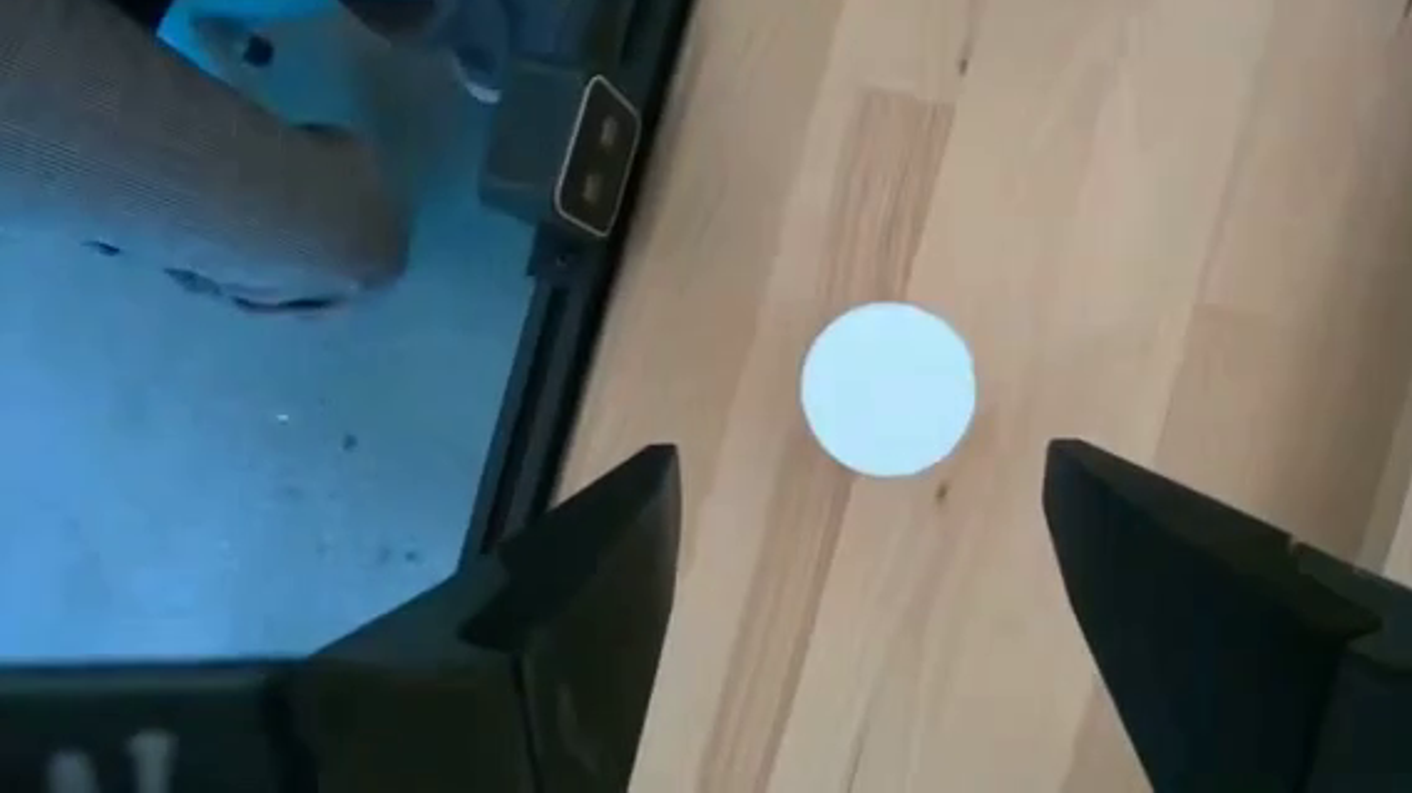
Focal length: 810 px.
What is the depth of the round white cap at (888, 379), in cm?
21.2
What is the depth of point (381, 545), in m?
0.886
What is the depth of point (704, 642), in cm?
27.7
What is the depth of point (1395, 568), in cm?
21.8
